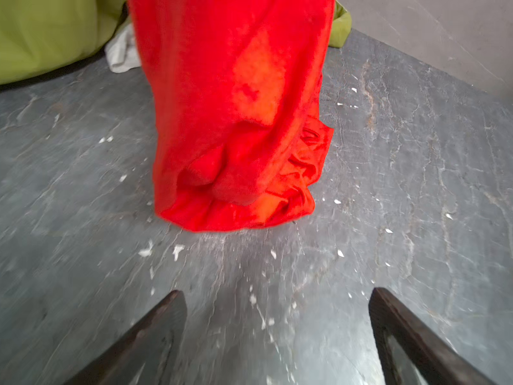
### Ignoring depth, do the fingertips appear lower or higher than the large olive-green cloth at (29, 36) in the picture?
lower

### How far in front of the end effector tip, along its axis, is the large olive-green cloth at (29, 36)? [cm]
~20.2 centimetres

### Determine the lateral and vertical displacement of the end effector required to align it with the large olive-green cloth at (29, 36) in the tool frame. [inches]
left: 10.0 inches, up: 4.5 inches

